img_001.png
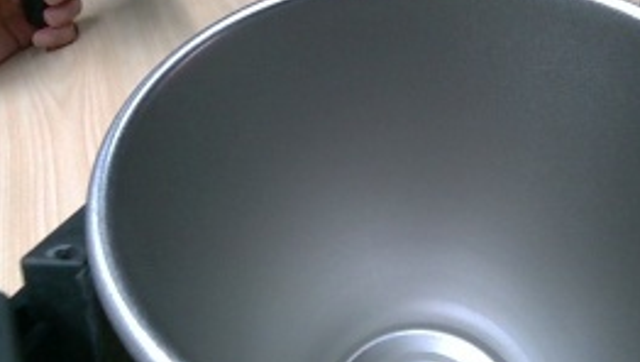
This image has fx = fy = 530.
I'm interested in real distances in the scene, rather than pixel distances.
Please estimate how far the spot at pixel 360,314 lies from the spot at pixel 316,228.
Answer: 0.029 metres
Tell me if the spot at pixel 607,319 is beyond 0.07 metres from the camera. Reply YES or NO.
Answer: YES
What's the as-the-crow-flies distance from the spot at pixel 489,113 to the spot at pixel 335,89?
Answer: 0.032 metres
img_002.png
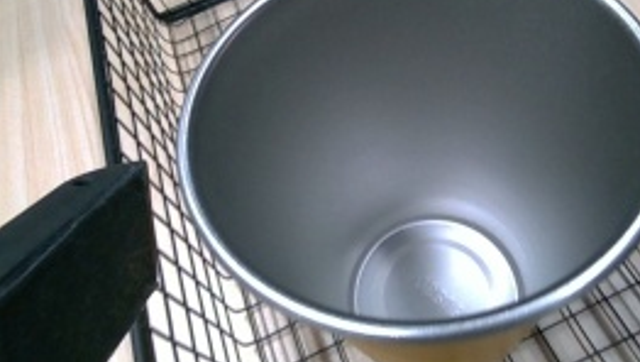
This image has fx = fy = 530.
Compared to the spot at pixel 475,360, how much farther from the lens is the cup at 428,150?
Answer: 0.059 metres
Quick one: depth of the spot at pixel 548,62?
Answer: 0.119 metres
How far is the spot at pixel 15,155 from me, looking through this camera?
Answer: 0.267 metres
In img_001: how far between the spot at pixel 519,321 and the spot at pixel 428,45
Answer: 0.065 metres
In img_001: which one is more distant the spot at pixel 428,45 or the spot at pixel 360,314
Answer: the spot at pixel 360,314
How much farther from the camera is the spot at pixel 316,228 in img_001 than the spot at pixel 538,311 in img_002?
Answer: 0.048 metres
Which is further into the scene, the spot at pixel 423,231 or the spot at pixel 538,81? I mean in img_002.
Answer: the spot at pixel 423,231
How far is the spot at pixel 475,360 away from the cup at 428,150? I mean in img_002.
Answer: 0.077 metres
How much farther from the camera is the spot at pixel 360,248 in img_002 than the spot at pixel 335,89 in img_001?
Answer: 0.084 metres
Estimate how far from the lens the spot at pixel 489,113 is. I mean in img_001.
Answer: 0.106 metres
